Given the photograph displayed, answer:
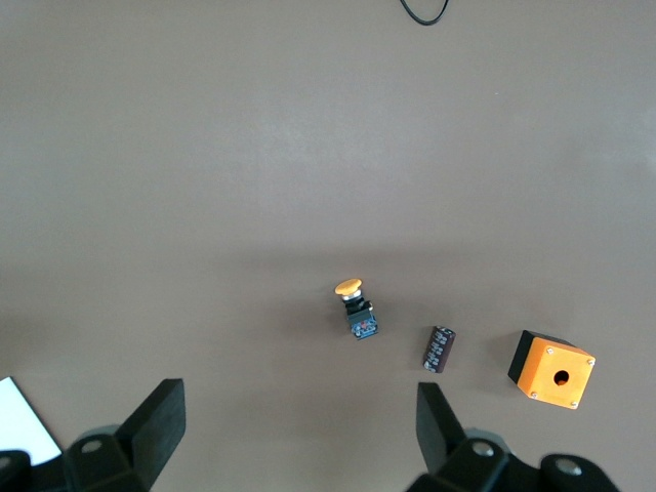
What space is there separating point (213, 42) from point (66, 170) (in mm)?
272

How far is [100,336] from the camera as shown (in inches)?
22.94

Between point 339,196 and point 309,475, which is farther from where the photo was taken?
point 309,475

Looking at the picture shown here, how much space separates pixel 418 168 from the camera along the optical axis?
1.802ft

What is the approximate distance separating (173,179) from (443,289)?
41.2 cm

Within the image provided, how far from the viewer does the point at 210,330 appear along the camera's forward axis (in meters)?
0.581

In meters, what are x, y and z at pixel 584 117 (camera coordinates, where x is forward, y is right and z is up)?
(0.540, 0.349, 0.179)

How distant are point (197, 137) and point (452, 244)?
0.386 metres

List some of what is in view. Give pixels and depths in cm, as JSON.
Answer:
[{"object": "orange plastic box", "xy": [554, 371], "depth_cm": 52.6}]

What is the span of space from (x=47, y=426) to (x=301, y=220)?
0.504 m

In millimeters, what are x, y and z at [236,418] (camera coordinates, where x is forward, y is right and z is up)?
(601, -144, -261)

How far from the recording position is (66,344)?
0.584 meters

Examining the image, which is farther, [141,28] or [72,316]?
[72,316]

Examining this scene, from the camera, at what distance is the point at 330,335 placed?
0.582 meters

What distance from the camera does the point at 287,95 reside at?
53.5cm

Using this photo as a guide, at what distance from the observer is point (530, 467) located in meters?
0.105

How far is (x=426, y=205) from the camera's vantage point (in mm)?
556
